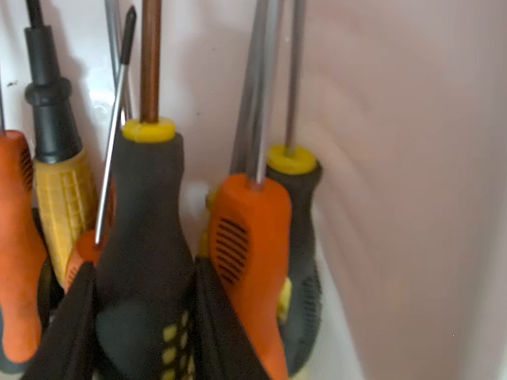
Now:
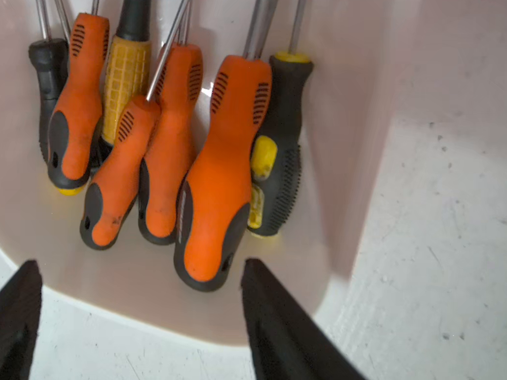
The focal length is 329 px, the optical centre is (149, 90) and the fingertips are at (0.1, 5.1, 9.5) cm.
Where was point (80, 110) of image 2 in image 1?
[10, 271]
